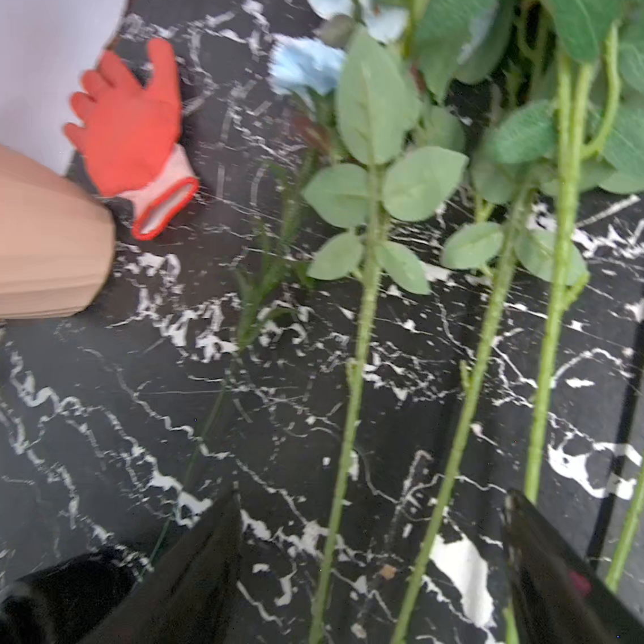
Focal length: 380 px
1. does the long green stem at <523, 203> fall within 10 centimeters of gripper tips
No.
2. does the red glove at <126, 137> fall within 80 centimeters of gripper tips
Yes.
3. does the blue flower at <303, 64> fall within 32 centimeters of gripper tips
Yes.
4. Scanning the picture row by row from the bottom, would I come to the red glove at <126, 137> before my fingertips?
No.
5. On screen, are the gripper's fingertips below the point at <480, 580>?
No.
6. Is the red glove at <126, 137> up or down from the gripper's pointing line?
Up.
